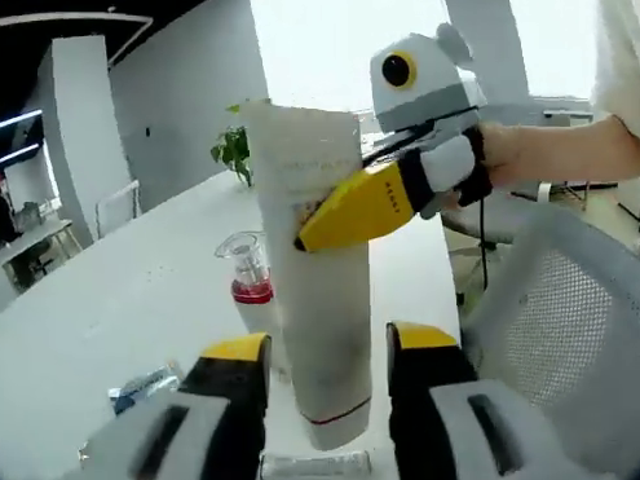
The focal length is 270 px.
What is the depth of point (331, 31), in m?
2.114
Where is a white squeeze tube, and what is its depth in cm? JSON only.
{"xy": [304, 149], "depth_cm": 10.1}
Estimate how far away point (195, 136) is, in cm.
276.7
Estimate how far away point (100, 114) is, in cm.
210.0
